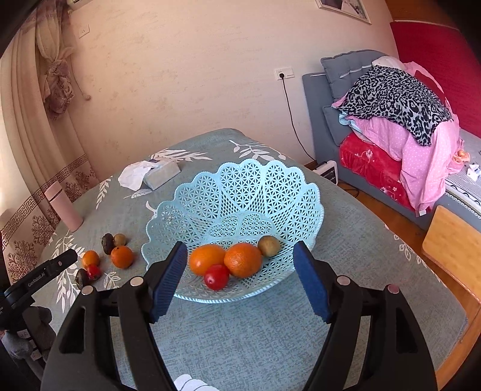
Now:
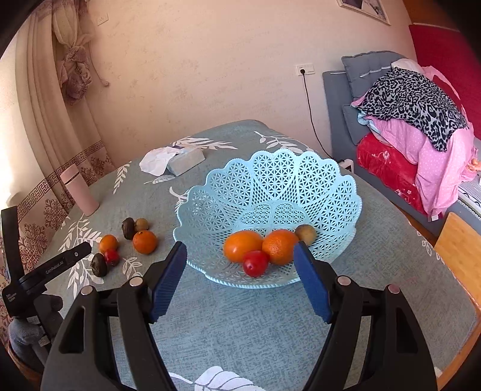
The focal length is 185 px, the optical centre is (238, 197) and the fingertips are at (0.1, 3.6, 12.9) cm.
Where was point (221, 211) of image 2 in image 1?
[190, 225]
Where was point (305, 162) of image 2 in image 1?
[271, 171]
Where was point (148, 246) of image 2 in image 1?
[125, 261]
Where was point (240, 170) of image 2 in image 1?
[208, 183]
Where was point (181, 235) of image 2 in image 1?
[149, 251]
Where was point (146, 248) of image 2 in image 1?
[123, 262]
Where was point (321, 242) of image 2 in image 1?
[285, 254]
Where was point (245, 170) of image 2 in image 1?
[213, 182]
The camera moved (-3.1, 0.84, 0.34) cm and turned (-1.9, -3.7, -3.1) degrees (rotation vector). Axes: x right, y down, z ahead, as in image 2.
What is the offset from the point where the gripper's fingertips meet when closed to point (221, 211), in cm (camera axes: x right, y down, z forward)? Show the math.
In image 1: (190, 225)
Lens distortion: small
With the camera's turn undone = (190, 225) rotated by (1.9, 3.7, 3.1) degrees = (201, 216)
Parallax in x = 201 - 221 = -20 px
Pixels from centre = 201 - 238 = -37 px
Depth = (focal length · move right - pixels from centre · move ahead) / parallax = (185 · (-3.1) - (-37) · 0.34) / (-20) = (-573.5 - (-12.58)) / (-20) = -560.92 / (-20) = 28.0 cm
Right of the camera = (x - centre x) · depth / focal length = (221 - 238) · 28.0 / 185 = -2.6 cm
Down from the camera = (y - centre y) · depth / focal length = (211 - 197) · 28.0 / 185 = 2.1 cm
Offset = (right, down, depth) - fingertips = (-2.6, 2.1, 28.0) - (0.1, 3.6, 12.9) = (-2.7, -1.5, 15.1) cm
Would closing now pinch that exact spot? no
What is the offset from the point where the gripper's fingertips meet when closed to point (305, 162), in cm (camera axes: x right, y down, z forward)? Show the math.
In image 1: (271, 171)
Lens distortion: too large to triangulate
Depth ≈ 25.5 cm
Right of the camera ≈ 9.9 cm
Down from the camera ≈ -5.1 cm
Offset = (right, down, depth) - fingertips = (9.9, -5.1, 25.5) - (0.1, 3.6, 12.9) = (9.8, -8.7, 12.6) cm
Would closing now pinch that exact spot? no
